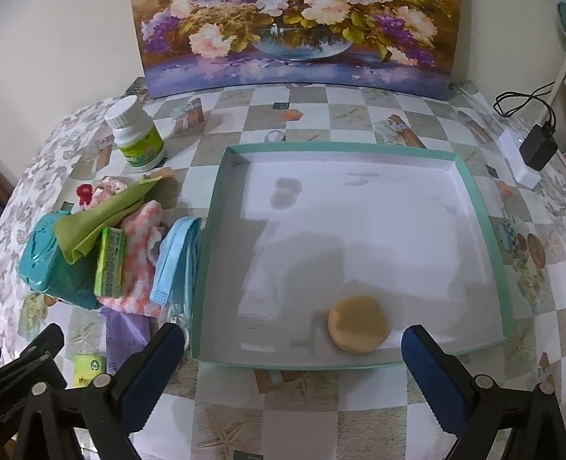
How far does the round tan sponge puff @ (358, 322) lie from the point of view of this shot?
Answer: 199 mm.
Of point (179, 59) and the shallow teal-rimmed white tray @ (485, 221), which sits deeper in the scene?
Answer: I think point (179, 59).
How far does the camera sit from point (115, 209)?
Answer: Somewhere near 232 mm.
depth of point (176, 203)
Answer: I'd estimate 295 mm.
